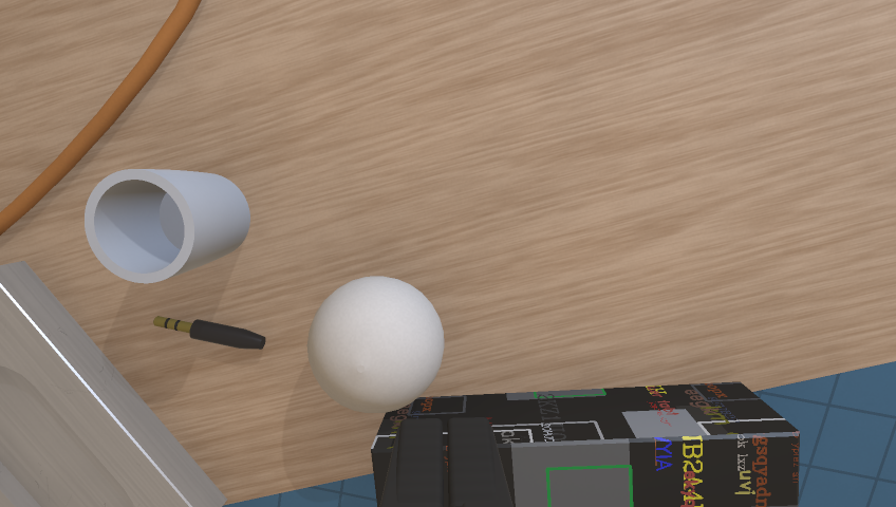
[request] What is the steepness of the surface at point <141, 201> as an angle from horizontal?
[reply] 88°
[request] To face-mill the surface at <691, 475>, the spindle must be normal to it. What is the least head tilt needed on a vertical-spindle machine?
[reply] 0°
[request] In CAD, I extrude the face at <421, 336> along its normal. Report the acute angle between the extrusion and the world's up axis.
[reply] 53°
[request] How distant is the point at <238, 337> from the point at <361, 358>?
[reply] 6 cm
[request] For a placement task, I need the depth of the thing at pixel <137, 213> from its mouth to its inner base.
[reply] 3 cm
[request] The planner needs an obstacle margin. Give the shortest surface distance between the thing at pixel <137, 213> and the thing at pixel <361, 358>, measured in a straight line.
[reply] 3 cm
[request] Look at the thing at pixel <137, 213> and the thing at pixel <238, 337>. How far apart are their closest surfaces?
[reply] 2 cm
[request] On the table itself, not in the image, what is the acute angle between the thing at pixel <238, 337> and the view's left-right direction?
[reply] 11°
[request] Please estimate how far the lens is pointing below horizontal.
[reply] 80°
